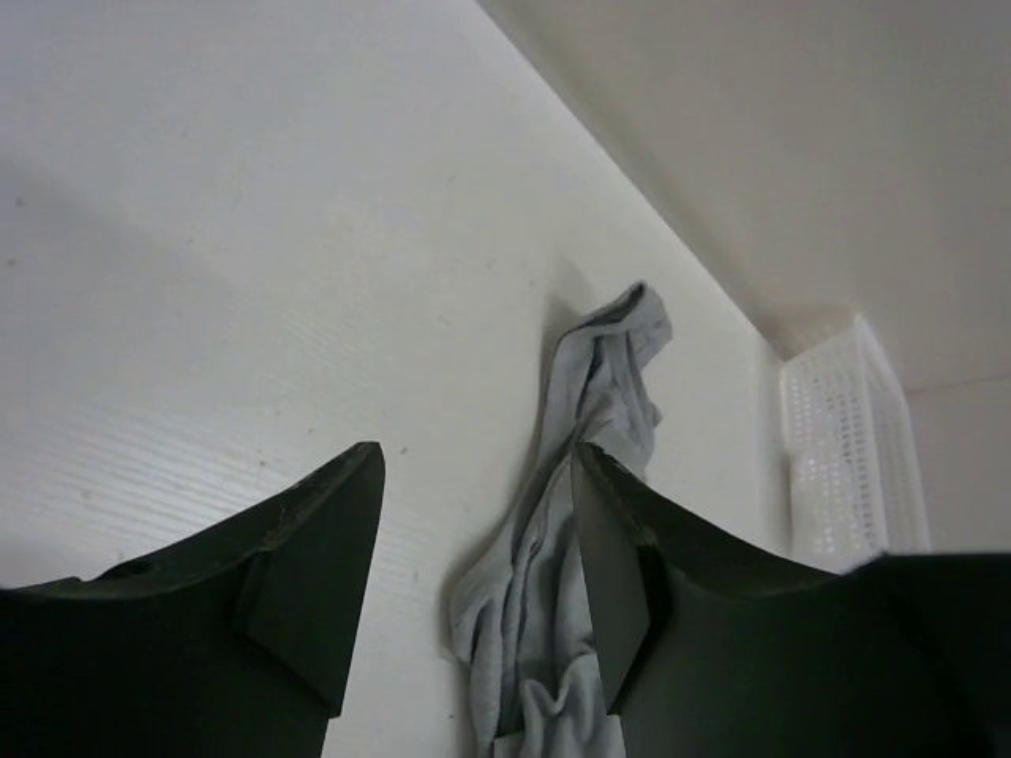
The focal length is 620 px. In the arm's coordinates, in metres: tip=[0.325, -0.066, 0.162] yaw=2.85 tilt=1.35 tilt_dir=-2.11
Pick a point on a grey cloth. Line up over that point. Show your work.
Grey cloth: pixel (517, 607)
Where the gripper would land: (206, 521)
Gap right in the image ≈ 0.176 m
Gap up in the image ≈ -0.032 m
Image right, in the arm's axes = (cos(yaw), sin(yaw)) = (cos(2.85), sin(2.85)) = (-0.958, 0.287)
Image up, in the arm's axes = (-sin(yaw), cos(yaw)) = (-0.287, -0.958)
Move = gap right × image right + gap up × image up = 0.176 × (-0.958, 0.287) + (-0.032) × (-0.287, -0.958) = (-0.159, 0.081) m
New position = tip + move = (0.325, -0.066) + (-0.159, 0.081) = (0.166, 0.015) m
Length of the move = √((-0.159)² + 0.081²) = 0.178 m
Lined up already (within 0.02 m)? 0.178 ≥ 0.02, so no
